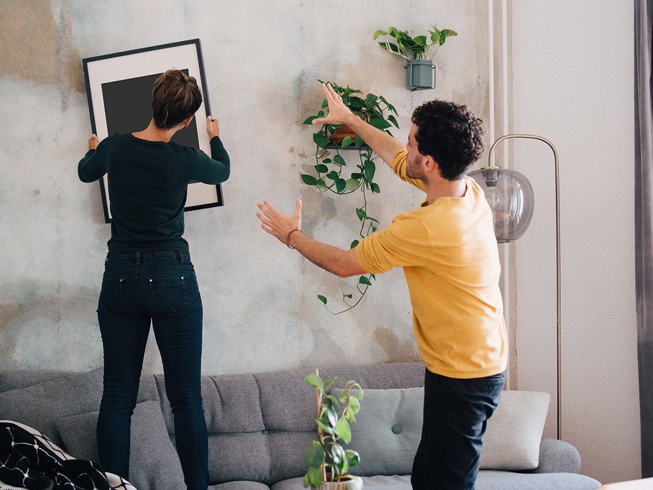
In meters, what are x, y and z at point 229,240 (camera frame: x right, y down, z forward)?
(-0.46, -0.02, 3.22)

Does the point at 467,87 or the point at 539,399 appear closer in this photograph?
the point at 539,399

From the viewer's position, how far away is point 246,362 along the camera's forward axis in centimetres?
323

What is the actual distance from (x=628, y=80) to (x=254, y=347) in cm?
212

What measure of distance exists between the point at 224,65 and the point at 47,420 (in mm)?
1757

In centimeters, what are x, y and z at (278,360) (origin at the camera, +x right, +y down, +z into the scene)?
(-23, 56, 328)

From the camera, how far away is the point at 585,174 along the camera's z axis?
337 centimetres

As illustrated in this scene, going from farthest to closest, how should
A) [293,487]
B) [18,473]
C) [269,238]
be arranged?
[269,238] → [293,487] → [18,473]

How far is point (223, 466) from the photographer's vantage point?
2788 millimetres

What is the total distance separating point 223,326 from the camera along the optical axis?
3.20 m

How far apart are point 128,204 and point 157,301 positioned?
0.36 meters

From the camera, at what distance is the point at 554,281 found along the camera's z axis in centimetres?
353

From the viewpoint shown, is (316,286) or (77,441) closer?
(77,441)

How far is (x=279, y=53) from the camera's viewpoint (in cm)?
331

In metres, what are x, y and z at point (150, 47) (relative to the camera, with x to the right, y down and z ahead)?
(-0.79, -0.88, 3.03)

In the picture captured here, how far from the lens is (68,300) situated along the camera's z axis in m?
2.98

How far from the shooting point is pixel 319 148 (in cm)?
335

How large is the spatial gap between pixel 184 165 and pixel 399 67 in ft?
5.02

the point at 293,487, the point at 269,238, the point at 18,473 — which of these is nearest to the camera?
the point at 18,473

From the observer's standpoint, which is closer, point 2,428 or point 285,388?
point 2,428

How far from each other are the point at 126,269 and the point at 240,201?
97 cm

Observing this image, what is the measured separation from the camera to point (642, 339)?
2.97 metres

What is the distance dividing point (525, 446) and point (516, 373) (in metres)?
0.89
